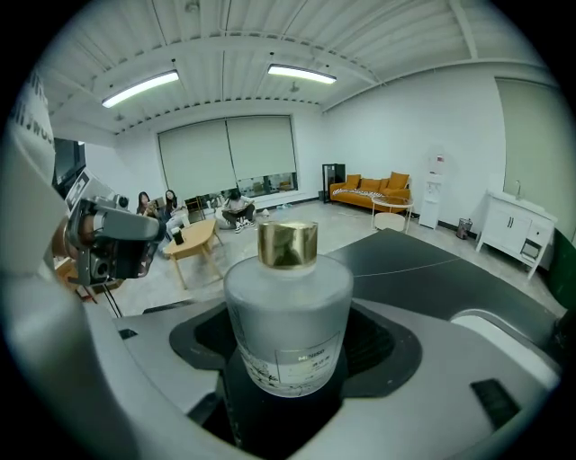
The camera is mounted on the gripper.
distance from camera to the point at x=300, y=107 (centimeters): 311
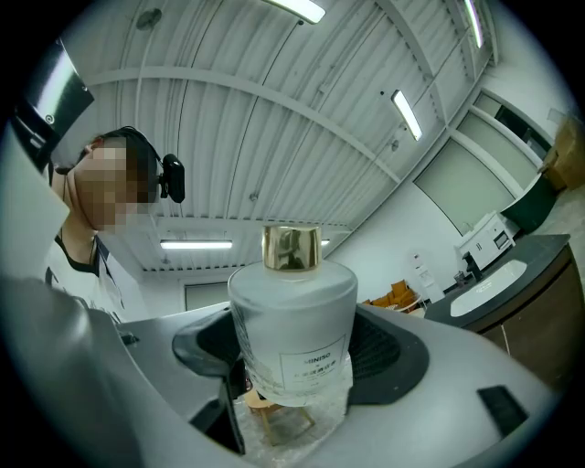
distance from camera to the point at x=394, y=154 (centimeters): 230
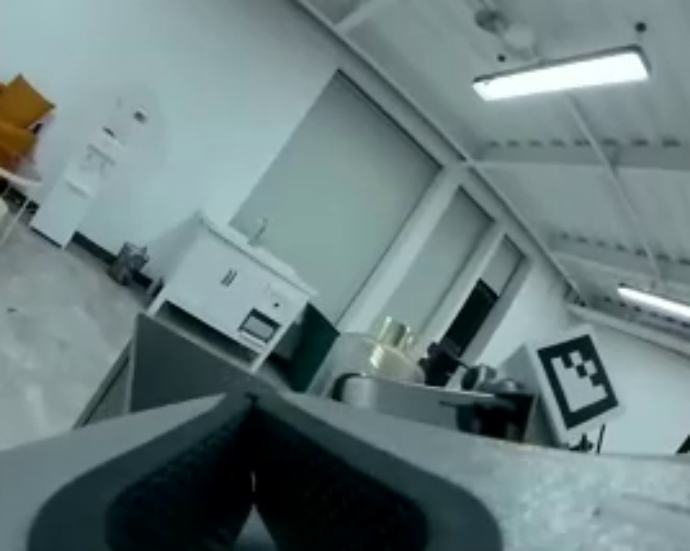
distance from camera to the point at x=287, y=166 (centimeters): 330
